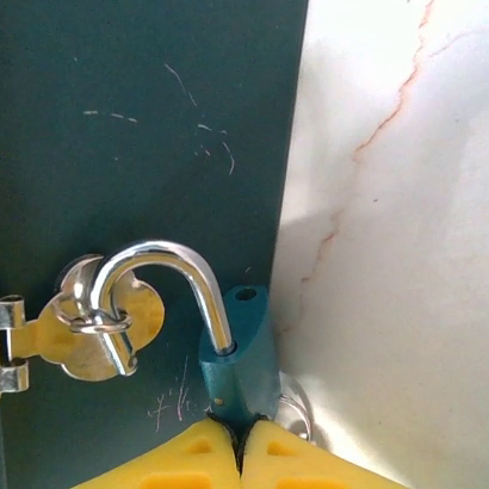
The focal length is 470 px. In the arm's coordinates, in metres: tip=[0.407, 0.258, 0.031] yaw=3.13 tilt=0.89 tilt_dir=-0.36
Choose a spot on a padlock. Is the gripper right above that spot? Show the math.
Padlock: at (237, 353)
Spot straight below the gripper: (306, 419)
Offset right in the picture ≈ 0.004 m
Offset up in the picture ≈ 0.023 m
Picture right, in the arm's axes = (cos(yaw), sin(yaw)) = (cos(3.13), sin(3.13)) = (-1.000, 0.012)
Picture up, in the arm's axes = (-sin(yaw), cos(yaw)) = (-0.012, -1.000)
Move = offset right × picture right + offset up × picture up = 0.004 × (-1.000, 0.012) + 0.023 × (-0.012, -1.000) = (-0.004, -0.023) m
Target = tip + move = (0.407, 0.258) + (-0.004, -0.023) = (0.403, 0.235) m
Length of the move = √((-0.004)² + (-0.023)²) = 0.023 m
Lined up (within 0.02 m)? 0.023 ≥ 0.02, so no
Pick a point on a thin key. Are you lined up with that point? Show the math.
Thin key: at (295, 410)
Spot straight below the gripper: (306, 419)
Offset right in the picture ≈ -0.004 m
Offset up in the picture ≈ 0.001 m
Picture right, in the arm's axes = (cos(yaw), sin(yaw)) = (cos(3.13), sin(3.13)) = (-1.000, 0.012)
Picture up, in the arm's axes = (-sin(yaw), cos(yaw)) = (-0.012, -1.000)
Move = offset right × picture right + offset up × picture up = -0.004 × (-1.000, 0.012) + 0.001 × (-0.012, -1.000) = (0.004, -0.001) m
Target = tip + move = (0.407, 0.258) + (0.004, -0.001) = (0.411, 0.257) m
Length of the move = √(0.004² + (-0.001)²) = 0.004 m
Lined up (within 0.02 m)? 0.004 < 0.02, so yes
